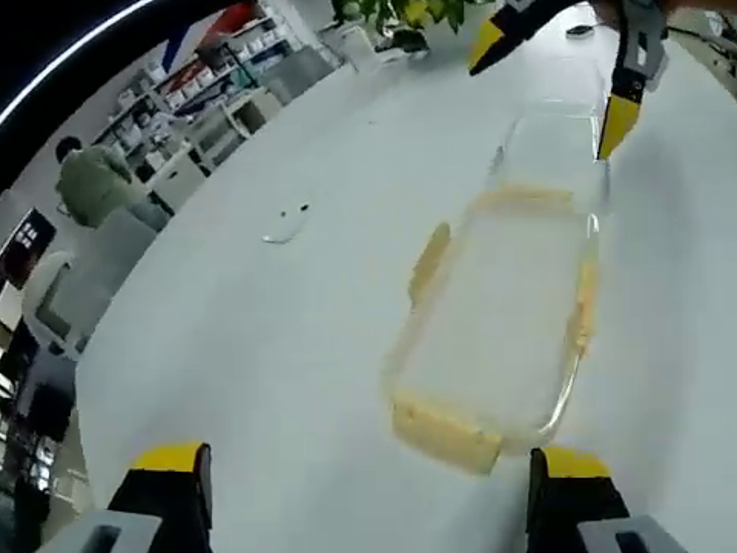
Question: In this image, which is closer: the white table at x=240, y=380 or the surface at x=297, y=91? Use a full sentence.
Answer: Of the white table at x=240, y=380 and the surface at x=297, y=91, the lower depth value goes to the white table at x=240, y=380.

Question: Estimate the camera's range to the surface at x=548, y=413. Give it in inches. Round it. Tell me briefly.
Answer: The surface at x=548, y=413 lies at roughly 6in from the camera.

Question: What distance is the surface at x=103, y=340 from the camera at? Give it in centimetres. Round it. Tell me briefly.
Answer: Measured from the camera, the surface at x=103, y=340 is 55cm away.

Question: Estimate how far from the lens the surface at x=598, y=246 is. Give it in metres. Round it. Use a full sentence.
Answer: From the viewpoint of this photo, the surface at x=598, y=246 is 0.18m away.

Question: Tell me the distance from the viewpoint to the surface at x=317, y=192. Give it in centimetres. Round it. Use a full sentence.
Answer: The camera sees the surface at x=317, y=192 at a depth of 41cm.

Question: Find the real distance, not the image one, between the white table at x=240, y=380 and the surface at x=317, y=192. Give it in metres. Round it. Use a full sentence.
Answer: As the crow flies, the white table at x=240, y=380 to the surface at x=317, y=192 is 0.25m.

